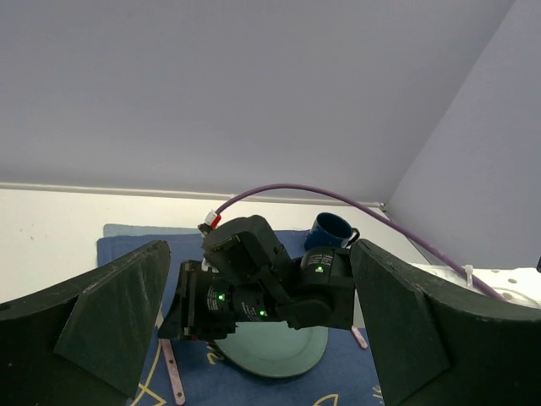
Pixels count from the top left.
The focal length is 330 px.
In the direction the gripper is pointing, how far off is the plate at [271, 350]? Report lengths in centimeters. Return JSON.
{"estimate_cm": 7.1}
